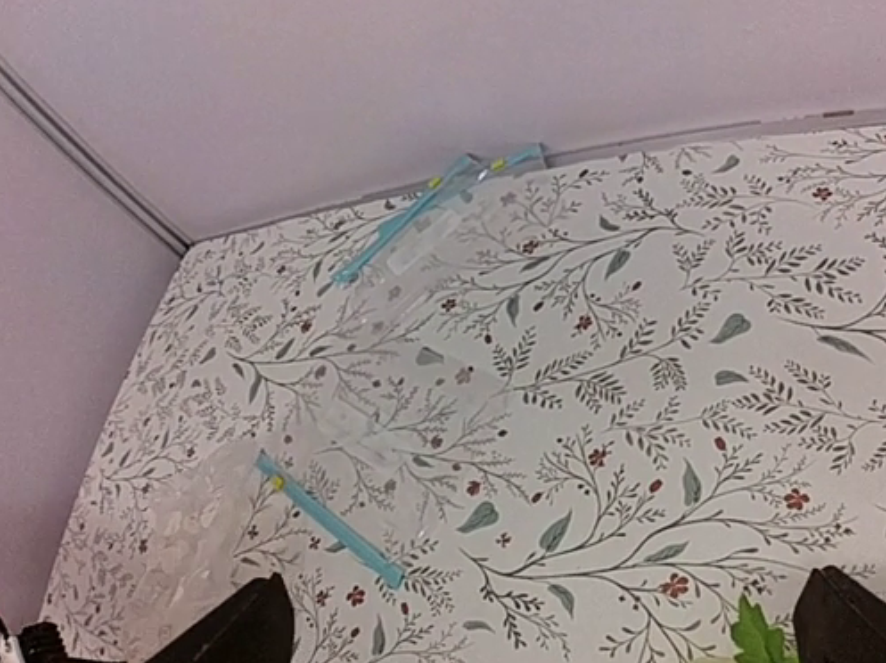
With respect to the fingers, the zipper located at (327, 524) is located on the left.
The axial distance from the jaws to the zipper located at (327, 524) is 0.283 meters.
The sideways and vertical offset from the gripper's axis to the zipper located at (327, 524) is 0.175 meters to the left and 0.280 meters down.
